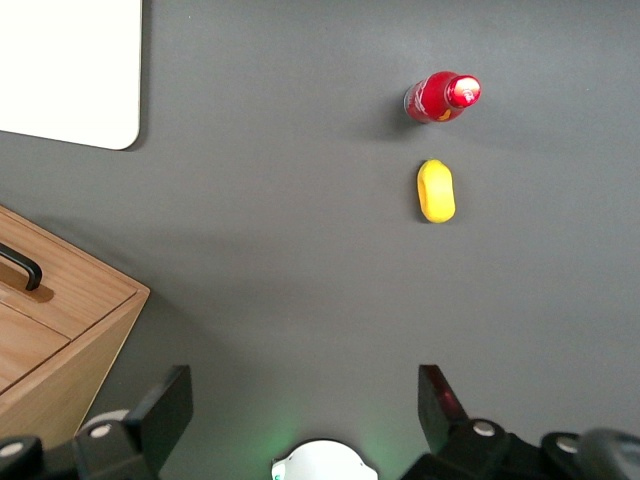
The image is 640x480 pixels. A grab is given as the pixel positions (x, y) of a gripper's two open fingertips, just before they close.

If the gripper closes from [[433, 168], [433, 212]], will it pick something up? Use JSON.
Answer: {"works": false, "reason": "too_narrow"}

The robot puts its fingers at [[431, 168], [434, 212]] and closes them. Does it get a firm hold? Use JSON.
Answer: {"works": false, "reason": "too_narrow"}

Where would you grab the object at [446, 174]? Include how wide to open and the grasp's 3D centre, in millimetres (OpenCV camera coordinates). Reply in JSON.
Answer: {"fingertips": [[410, 193], [455, 187]], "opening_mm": 60, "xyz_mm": [147, -68, 522]}

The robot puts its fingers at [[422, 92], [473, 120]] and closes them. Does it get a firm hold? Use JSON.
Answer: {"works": true}

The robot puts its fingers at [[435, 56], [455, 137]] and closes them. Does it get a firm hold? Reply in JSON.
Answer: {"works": true}

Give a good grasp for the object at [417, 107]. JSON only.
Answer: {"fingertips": [[428, 69], [469, 126]]}

